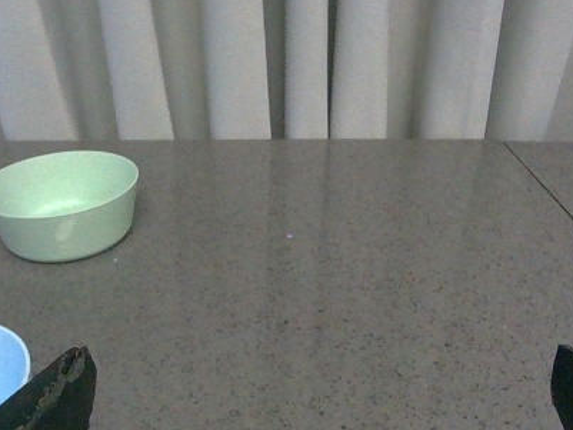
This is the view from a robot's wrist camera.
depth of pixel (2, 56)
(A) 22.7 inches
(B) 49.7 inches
A
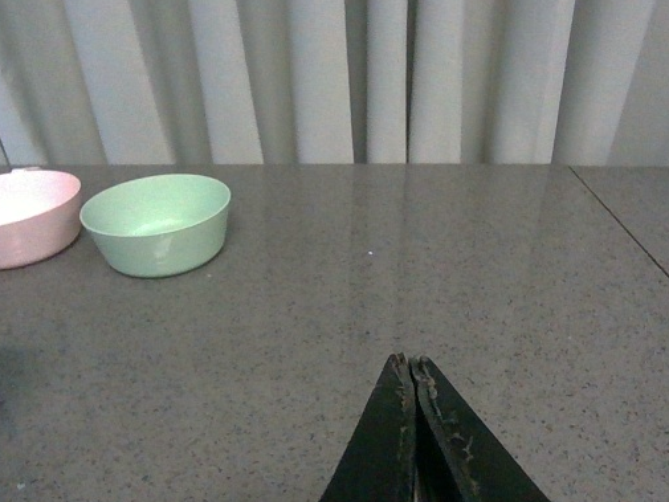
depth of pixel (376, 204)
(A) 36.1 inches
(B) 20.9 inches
B
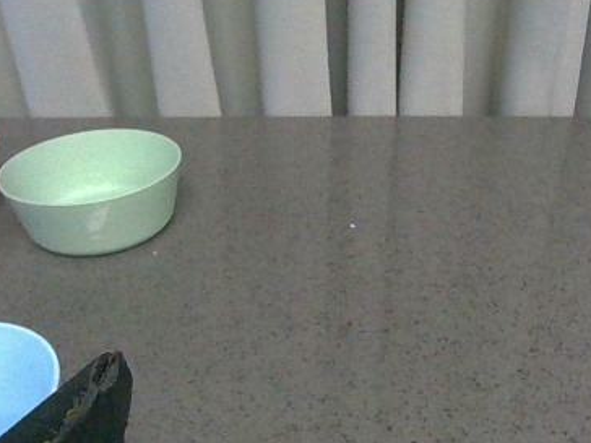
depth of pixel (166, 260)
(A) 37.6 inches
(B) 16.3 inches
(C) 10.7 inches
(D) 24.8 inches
B
